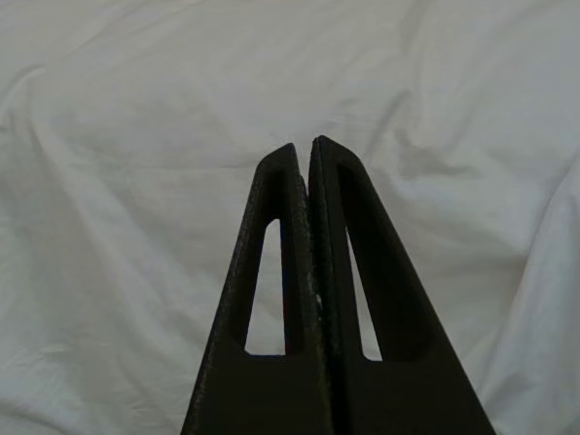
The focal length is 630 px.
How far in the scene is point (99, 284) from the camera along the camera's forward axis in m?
0.45

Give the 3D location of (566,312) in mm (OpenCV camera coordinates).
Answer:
(173, 60, 405)

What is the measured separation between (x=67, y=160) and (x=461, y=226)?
0.29 m

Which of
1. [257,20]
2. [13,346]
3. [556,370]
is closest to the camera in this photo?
[556,370]

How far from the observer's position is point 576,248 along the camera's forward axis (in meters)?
0.41

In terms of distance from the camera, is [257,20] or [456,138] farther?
[257,20]

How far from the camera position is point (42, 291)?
1.570ft

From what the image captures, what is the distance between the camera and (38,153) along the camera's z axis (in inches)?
18.27

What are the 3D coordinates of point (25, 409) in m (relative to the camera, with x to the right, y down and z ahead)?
(-0.195, 0.142, 0.457)

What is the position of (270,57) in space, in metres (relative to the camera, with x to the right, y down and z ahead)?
(-0.015, -0.124, 0.484)

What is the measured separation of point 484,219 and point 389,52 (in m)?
0.15

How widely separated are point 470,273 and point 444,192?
5.9 cm

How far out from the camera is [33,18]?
1.788 ft

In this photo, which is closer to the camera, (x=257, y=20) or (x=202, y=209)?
(x=202, y=209)

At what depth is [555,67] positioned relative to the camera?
445 mm

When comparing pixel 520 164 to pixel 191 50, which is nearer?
pixel 520 164

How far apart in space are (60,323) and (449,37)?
0.37 metres

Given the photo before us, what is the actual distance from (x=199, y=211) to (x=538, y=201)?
22.8 centimetres

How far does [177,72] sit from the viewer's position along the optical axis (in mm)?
482

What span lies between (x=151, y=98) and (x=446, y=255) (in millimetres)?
243

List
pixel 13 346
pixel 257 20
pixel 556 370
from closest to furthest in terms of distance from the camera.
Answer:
pixel 556 370, pixel 13 346, pixel 257 20

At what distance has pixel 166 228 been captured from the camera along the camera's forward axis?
450 mm

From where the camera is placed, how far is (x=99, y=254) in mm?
446
